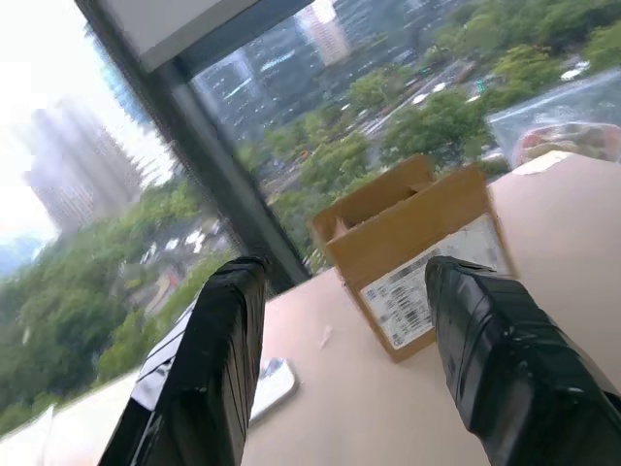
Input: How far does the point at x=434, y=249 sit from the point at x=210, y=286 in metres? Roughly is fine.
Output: 0.25 meters
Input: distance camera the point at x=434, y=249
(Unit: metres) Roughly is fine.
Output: 0.30 meters
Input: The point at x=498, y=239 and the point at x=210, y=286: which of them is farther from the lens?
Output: The point at x=498, y=239
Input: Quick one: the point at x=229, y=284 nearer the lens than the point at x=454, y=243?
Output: Yep
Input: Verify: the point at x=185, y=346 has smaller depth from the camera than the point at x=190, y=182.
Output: Yep
